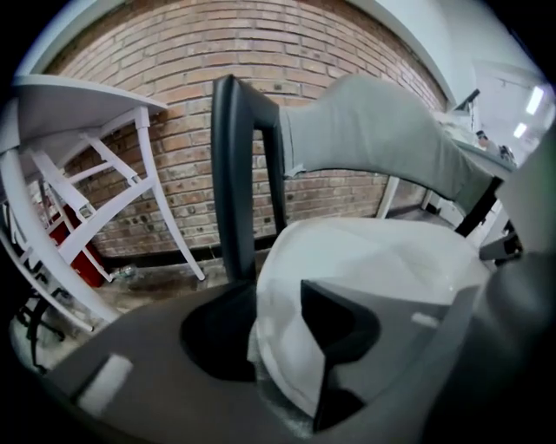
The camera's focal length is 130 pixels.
Operator: Say whether the backrest at pixel (374, 139) is located less than 180 mm from the camera that shot this. (yes/no)
Robot: no
Operator: Say whether pixel (378, 120) is located less than 500 mm from the camera that shot this. (yes/no)
Robot: yes
Operator: Say whether pixel (333, 182) is located less than 1000 mm from the camera that shot this. (yes/no)
Robot: yes
Operator: Say whether pixel (350, 204) is located less than 1000 mm from the camera that shot this. (yes/no)
Robot: yes
Operator: Say whether pixel (261, 126) is located less than 200 mm from the camera that shot this. (yes/no)
Robot: yes
Operator: Say whether pixel (321, 164) is located less than 410 mm from the camera that shot this. (yes/no)
Robot: yes
Operator: In this picture, how far from the camera is pixel (297, 105)?
Robot: 429 mm
Operator: Compute the depth of pixel (263, 212) in camera coordinates.
Robot: 650 mm
